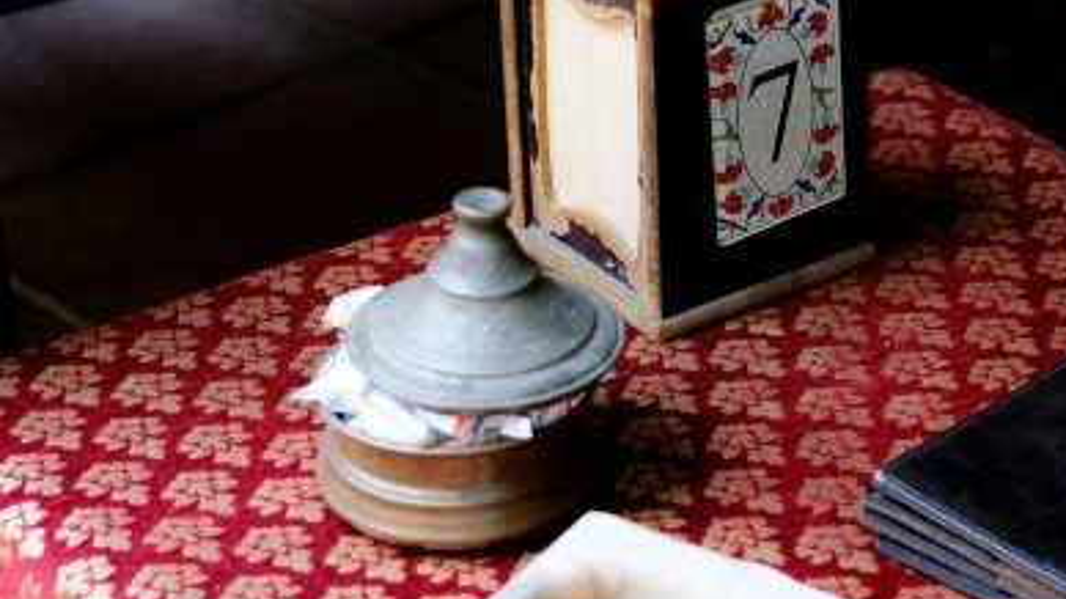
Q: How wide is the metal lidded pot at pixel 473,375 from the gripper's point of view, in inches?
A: 3.5in.
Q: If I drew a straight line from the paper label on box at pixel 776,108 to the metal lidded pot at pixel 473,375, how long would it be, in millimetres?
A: 223mm.
